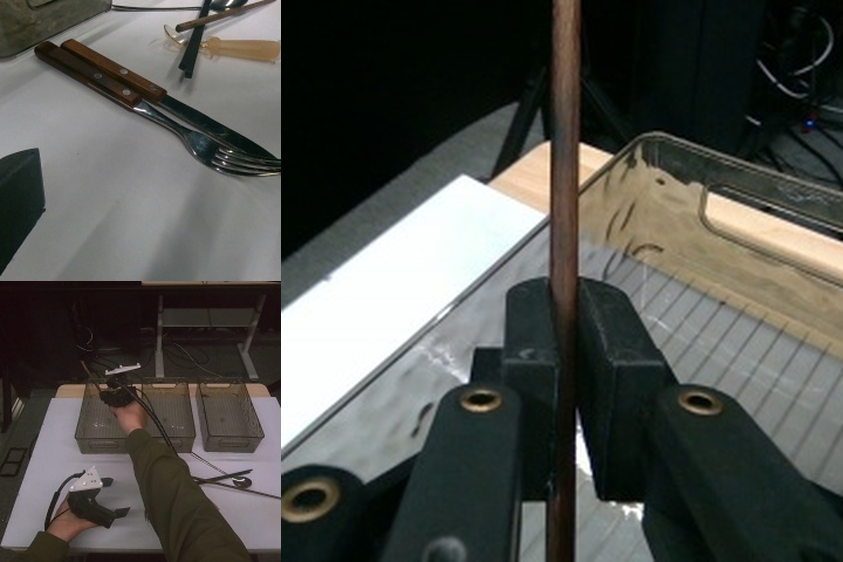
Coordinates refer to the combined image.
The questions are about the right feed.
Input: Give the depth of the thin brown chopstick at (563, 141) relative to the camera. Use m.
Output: Close to 0.099 meters.
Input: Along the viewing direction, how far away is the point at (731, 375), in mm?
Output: It's about 245 millimeters away.
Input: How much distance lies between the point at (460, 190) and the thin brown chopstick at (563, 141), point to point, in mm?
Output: About 266 millimeters apart.
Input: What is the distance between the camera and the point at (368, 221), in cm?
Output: Its depth is about 124.8 centimeters.
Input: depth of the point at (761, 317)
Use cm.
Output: I'd estimate 26.6 centimeters.
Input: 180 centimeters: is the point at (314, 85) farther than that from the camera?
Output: no
